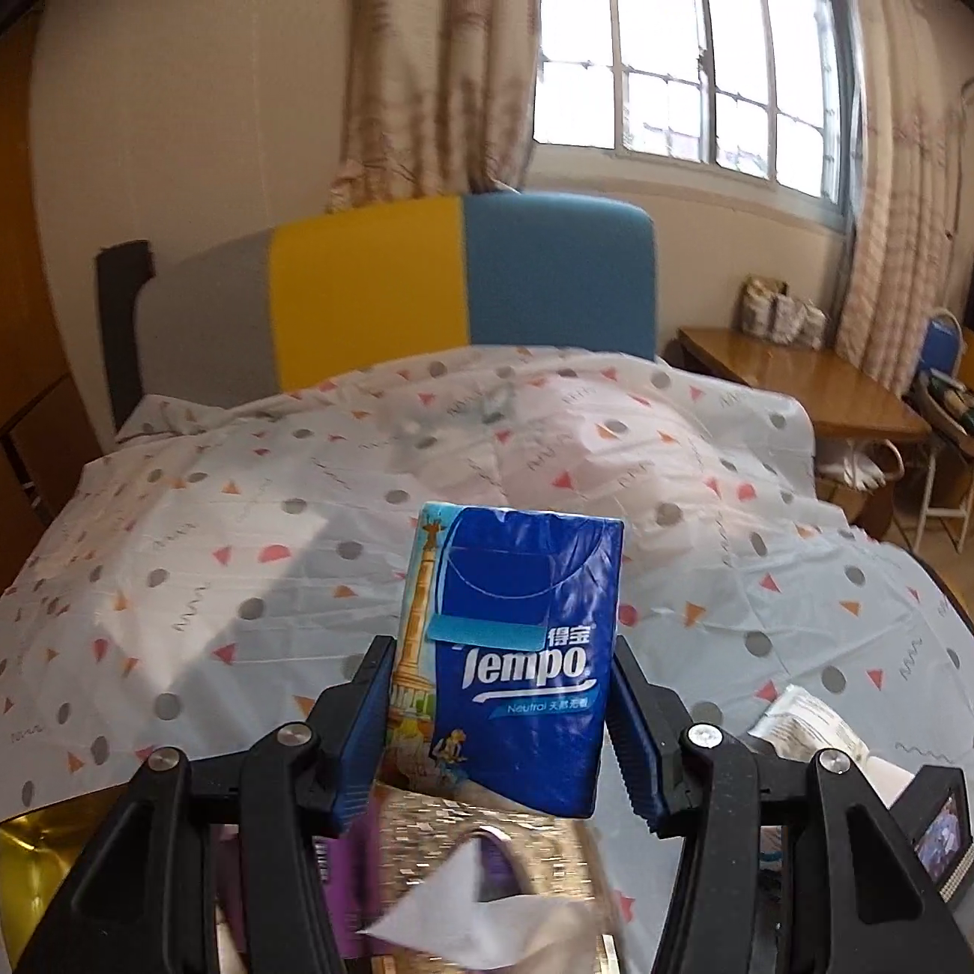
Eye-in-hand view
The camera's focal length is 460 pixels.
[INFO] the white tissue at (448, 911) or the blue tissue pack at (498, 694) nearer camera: blue tissue pack
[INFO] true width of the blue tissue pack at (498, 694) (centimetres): 4.7
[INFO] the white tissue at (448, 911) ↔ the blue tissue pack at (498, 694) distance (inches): 6.0
